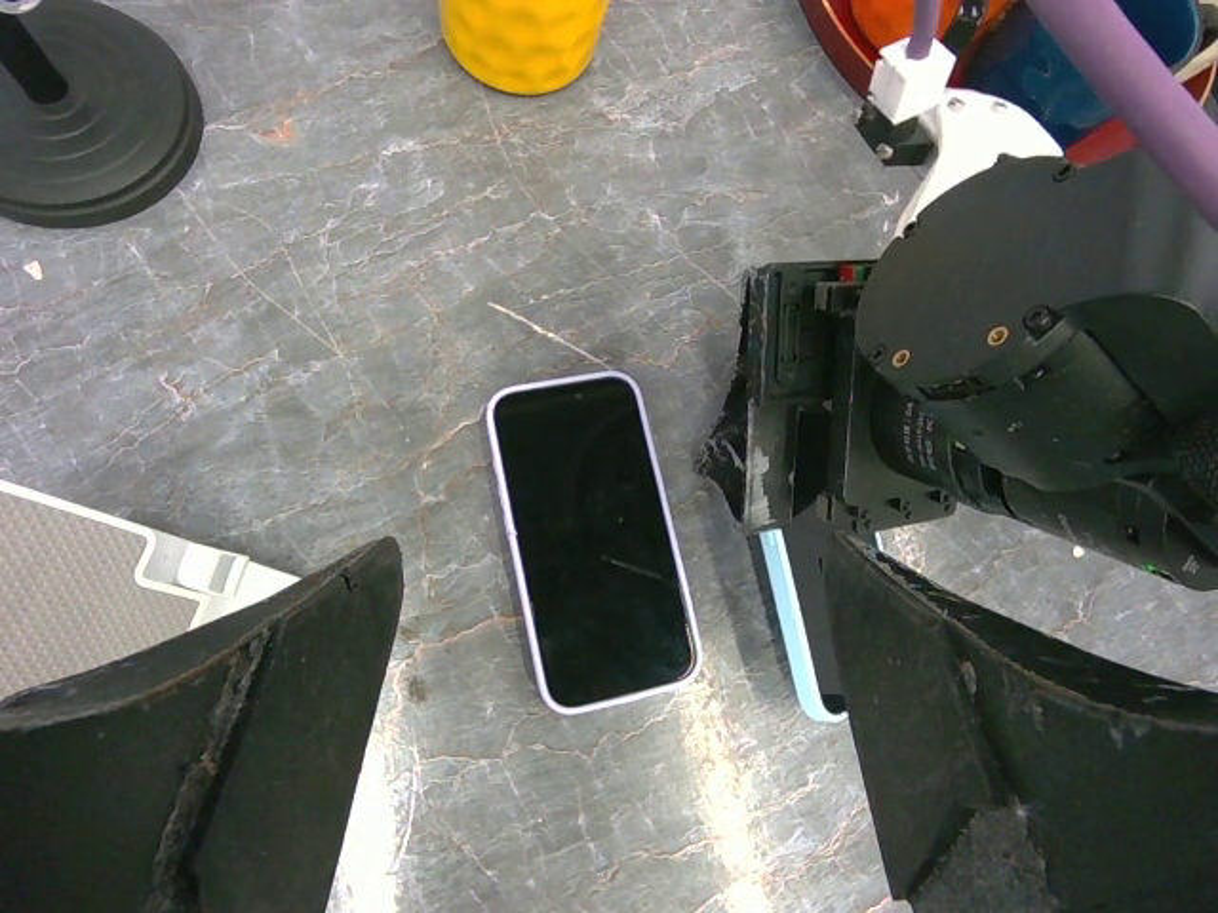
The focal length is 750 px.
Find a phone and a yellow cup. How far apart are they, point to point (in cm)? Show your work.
Phone: at (606, 609), depth ≈ 33.5 cm
Yellow cup: at (518, 46), depth ≈ 35.9 cm
Gap across the image ≈ 27.1 cm
Depth gap = 35.9 - 33.5 = 2.4 cm
Distance = √(gap across the image² + depth gap²) = √(27.1² + 2.4²) = 27.2 cm
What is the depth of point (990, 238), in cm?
15.2
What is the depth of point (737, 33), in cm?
43.7
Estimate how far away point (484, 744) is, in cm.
32.3
